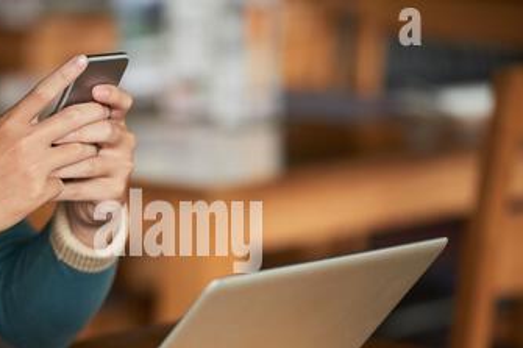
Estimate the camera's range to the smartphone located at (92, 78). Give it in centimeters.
206.7 cm.
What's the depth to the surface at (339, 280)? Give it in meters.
1.956 m.
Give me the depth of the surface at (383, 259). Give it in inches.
77.9 in.
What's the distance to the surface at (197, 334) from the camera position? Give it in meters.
1.885 m.
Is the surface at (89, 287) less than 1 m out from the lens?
Nope.
